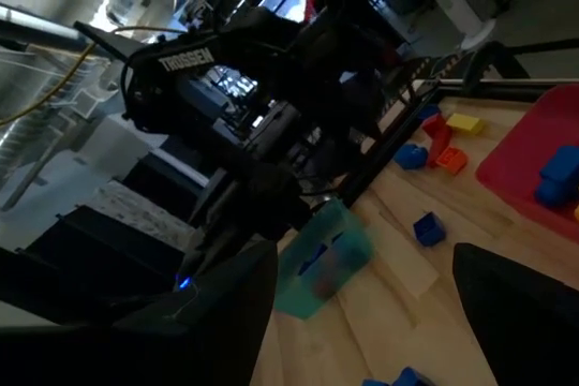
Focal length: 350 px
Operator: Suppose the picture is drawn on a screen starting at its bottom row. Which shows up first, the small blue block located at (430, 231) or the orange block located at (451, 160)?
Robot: the small blue block
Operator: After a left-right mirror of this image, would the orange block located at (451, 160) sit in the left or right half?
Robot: left
